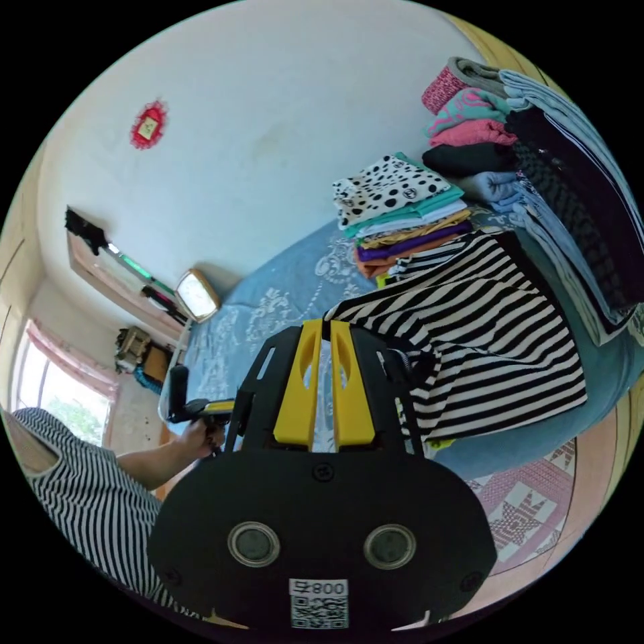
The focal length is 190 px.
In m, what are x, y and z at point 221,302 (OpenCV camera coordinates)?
(-0.937, -0.230, 1.570)

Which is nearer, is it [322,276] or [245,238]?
[322,276]

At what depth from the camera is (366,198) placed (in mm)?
544

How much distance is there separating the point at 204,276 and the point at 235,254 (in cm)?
43.4

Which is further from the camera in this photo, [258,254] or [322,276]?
[258,254]

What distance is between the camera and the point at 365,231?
1.737ft

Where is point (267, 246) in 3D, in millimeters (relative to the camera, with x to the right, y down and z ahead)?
(-407, -579, 1248)

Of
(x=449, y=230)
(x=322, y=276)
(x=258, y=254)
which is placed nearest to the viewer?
(x=449, y=230)

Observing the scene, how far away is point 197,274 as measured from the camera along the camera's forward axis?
1.361 m

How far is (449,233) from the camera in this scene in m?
0.479

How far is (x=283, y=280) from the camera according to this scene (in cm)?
105.1

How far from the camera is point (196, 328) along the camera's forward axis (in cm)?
170.1

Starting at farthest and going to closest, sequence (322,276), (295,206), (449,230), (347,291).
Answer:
(295,206)
(322,276)
(347,291)
(449,230)

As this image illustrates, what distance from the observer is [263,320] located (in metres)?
0.976

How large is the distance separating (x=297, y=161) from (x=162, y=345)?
3.622 metres

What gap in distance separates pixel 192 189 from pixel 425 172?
4.253 feet

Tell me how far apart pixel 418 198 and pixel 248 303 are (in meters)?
1.110

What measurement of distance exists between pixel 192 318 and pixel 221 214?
1151mm

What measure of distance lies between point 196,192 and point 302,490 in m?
1.467

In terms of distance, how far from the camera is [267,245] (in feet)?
4.078

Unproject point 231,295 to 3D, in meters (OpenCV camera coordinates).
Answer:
(-0.798, -0.273, 1.491)

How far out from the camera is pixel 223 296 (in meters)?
1.620
